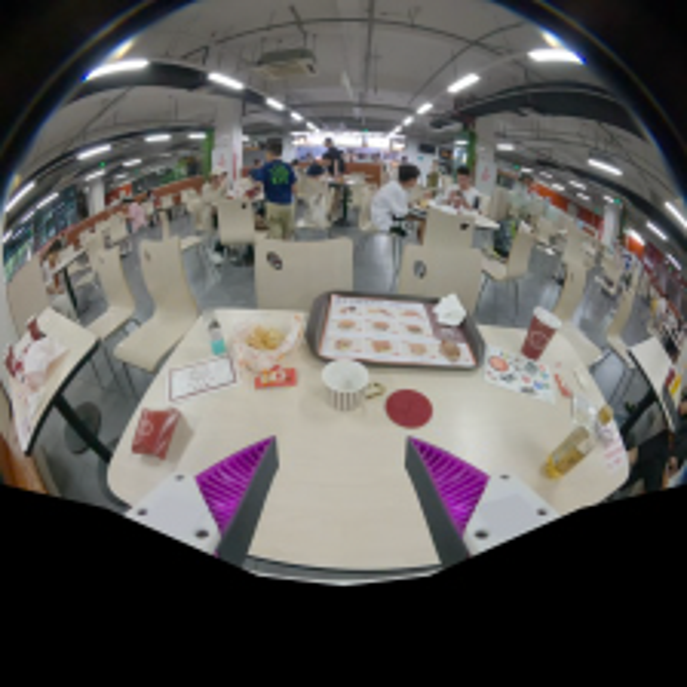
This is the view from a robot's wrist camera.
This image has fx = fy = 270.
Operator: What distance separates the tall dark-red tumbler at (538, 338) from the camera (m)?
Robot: Estimated at 0.563 m.
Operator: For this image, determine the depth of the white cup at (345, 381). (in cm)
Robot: Its depth is about 49.5 cm.
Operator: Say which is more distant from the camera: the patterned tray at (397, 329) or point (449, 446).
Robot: Farther: the patterned tray at (397, 329)
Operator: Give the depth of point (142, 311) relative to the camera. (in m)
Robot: The camera is 2.171 m from point (142, 311).
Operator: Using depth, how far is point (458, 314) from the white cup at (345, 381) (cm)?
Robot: I'd say 39.5 cm.
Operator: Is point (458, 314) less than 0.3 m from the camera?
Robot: No
